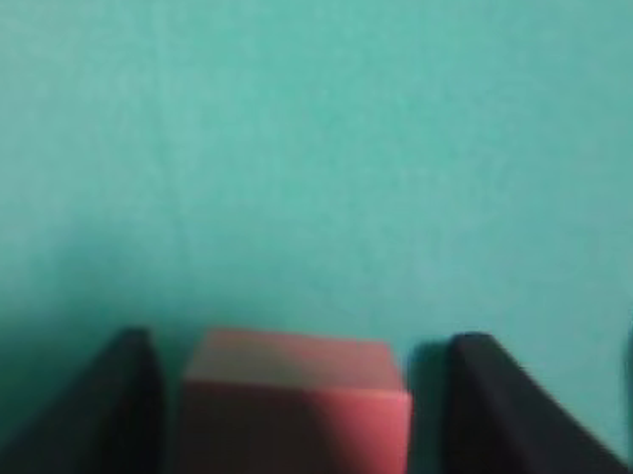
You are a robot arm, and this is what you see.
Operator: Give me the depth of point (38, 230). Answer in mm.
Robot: About 133 millimeters
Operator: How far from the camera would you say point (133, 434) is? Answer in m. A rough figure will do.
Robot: About 0.12 meters
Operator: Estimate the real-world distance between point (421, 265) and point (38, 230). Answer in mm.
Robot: About 61 millimeters
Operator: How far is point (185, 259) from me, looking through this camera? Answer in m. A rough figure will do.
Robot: About 0.13 meters
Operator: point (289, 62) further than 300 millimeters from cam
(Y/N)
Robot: N
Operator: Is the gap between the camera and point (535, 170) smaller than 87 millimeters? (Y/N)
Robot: N
